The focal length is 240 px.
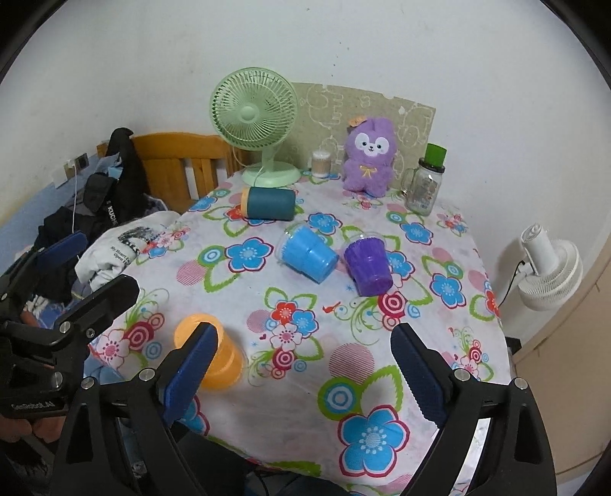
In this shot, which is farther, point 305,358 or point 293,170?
point 293,170

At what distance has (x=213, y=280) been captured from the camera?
1.191 ft

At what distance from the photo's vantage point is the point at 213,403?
0.223 metres

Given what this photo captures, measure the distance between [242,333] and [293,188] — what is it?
17.29 inches

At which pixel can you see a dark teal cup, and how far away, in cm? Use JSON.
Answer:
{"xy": [269, 204], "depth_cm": 46.6}

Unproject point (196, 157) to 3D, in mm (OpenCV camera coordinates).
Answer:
(-400, -388, 750)

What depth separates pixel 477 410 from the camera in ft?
0.154

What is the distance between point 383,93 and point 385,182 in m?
0.264

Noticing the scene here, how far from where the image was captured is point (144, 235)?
57.7 cm

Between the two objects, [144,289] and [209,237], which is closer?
[144,289]

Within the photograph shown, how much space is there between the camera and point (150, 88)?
23.85 inches

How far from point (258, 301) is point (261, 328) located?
46mm

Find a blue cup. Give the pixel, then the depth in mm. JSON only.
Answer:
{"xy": [309, 254], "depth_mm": 344}

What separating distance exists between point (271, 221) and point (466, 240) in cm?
48.6

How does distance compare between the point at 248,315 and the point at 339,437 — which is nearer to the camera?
the point at 339,437

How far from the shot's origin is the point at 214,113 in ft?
1.536

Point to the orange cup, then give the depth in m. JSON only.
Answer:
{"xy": [225, 363], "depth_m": 0.218}

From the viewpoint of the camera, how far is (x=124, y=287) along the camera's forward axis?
9.5cm

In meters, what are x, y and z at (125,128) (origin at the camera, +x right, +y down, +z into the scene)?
(-0.793, -0.595, 0.692)

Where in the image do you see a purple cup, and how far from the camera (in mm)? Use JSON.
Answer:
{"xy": [369, 267], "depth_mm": 330}

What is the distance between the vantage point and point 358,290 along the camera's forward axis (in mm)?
366
